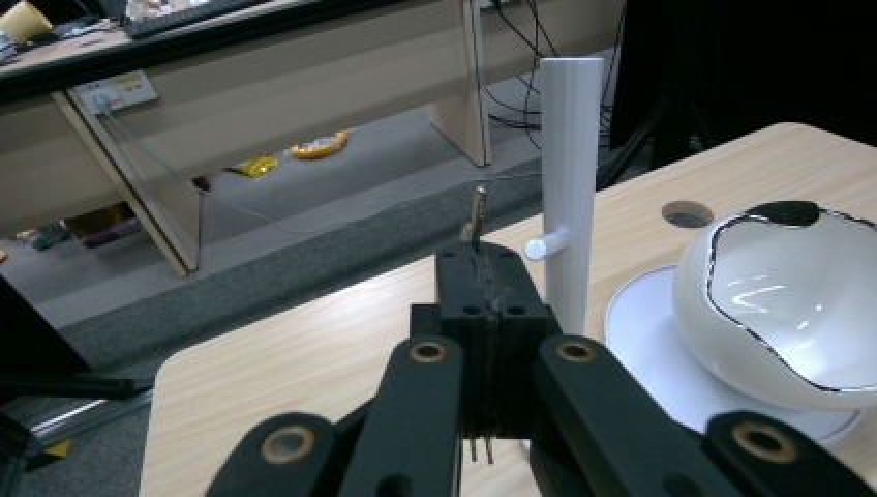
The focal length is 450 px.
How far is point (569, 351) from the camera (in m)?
0.074
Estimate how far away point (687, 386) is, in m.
0.315
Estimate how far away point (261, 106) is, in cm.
133.7
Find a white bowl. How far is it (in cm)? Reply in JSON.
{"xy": [774, 284], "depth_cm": 32.6}
